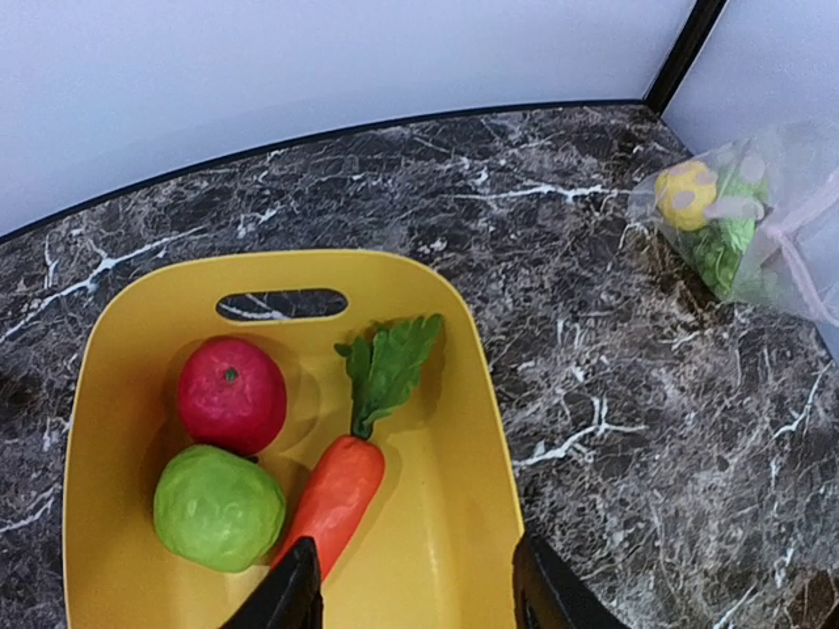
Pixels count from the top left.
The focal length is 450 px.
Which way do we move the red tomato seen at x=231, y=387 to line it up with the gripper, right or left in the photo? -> Right
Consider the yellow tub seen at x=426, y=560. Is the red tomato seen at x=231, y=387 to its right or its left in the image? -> Left
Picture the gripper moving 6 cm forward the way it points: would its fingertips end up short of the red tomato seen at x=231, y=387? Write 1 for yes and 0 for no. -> 1
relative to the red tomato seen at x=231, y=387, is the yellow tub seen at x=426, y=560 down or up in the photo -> Down
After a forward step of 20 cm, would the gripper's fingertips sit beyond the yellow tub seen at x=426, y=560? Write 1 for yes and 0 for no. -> 1
